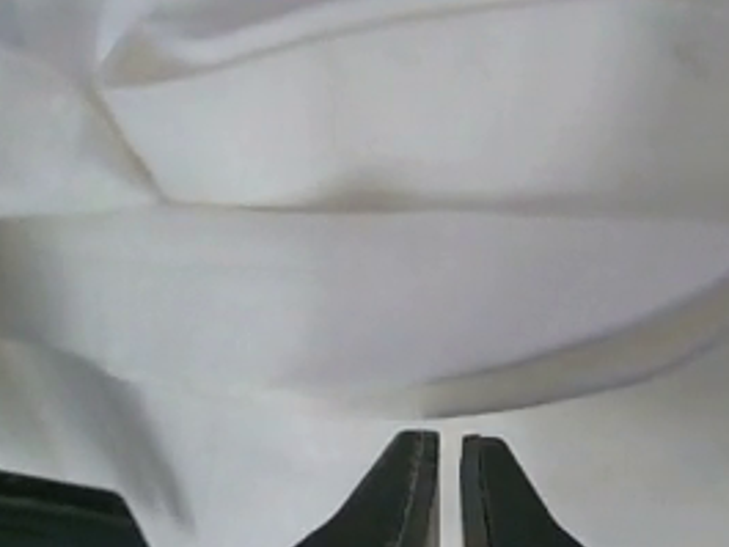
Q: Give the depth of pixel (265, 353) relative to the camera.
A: Estimated at 18.9 cm.
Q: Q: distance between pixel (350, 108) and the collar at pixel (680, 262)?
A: Roughly 5.8 cm.
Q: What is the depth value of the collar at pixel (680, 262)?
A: Roughly 15.7 cm from the viewpoint.
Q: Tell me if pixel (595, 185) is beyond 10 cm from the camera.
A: Yep.
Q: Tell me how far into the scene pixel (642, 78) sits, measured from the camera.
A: I'd estimate 15.4 cm.
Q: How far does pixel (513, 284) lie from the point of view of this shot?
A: Pixel (513, 284) sits about 16.8 cm away.
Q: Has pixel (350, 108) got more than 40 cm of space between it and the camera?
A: Nope.
